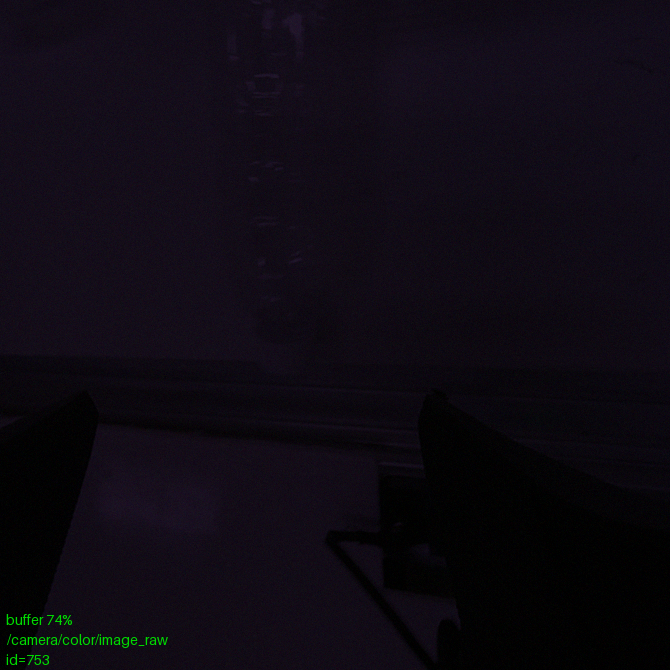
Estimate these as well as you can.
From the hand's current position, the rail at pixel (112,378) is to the left.
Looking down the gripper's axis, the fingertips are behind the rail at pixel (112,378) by 144mm.
